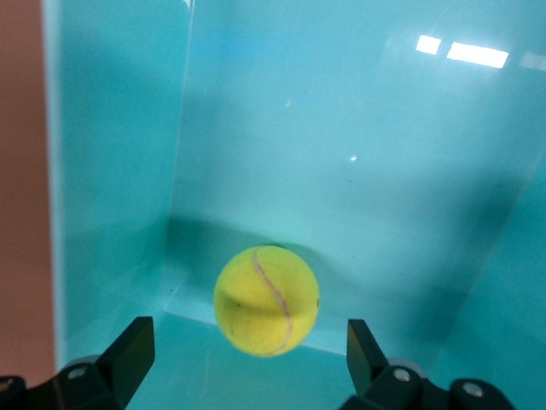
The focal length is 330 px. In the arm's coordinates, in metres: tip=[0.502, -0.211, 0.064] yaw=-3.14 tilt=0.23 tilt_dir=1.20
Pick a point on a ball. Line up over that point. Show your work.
Ball: pixel (266, 301)
Going straight down, the gripper lands at: (256, 308)
Offset right in the image: about 0.005 m
Offset up in the image: about 0.004 m
Image right, in the arm's axes = (cos(yaw), sin(yaw)) = (cos(-3.14), sin(-3.14)) = (-1.000, -0.002)
Image up, in the arm's axes = (-sin(yaw), cos(yaw)) = (0.002, -1.000)
Move = offset right * image right + offset up * image up = 0.005 * (-1.000, -0.002) + 0.004 * (0.002, -1.000) = (-0.005, -0.004) m
Goal = tip + move = (0.502, -0.211) + (-0.005, -0.004) = (0.497, -0.215) m
Distance to move = sqrt((-0.005)^2 + (-0.004)^2) = 0.006 m
Lined up before the move (within 0.02 m)? 0.006 < 0.02, so yes
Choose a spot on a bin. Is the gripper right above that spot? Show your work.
Bin: pixel (119, 170)
Going straight down, the gripper lands at: (256, 308)
Offset right in the image: about -0.064 m
Offset up in the image: about 0.076 m
Image right, in the arm's axes = (cos(yaw), sin(yaw)) = (cos(-3.14), sin(-3.14)) = (-1.000, -0.002)
Image up, in the arm's axes = (-sin(yaw), cos(yaw)) = (0.002, -1.000)
Move = offset right * image right + offset up * image up = -0.064 * (-1.000, -0.002) + 0.076 * (0.002, -1.000) = (0.064, -0.076) m
Goal = tip + move = (0.502, -0.211) + (0.064, -0.076) = (0.566, -0.287) m
Distance to move = sqrt(0.064^2 + (-0.076)^2) = 0.099 m
Lined up (within 0.02 m)? 0.099 >= 0.02, so no
